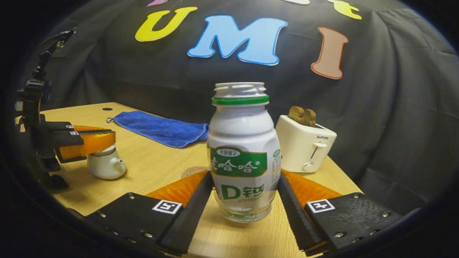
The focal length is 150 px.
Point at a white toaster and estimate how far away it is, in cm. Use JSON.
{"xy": [307, 141], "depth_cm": 30.6}
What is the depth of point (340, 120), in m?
0.467
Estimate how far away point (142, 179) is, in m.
0.208
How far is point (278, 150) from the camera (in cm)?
11.2
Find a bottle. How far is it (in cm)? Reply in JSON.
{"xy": [243, 140], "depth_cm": 9.6}
